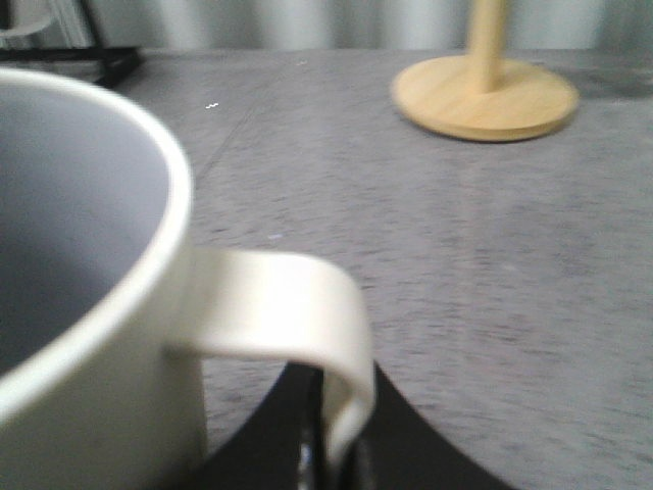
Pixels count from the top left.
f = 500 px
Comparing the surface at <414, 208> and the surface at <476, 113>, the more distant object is the surface at <476, 113>.
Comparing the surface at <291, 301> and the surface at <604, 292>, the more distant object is the surface at <604, 292>.
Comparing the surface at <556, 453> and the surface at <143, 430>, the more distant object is the surface at <556, 453>.
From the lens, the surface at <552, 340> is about 20.4 cm away.
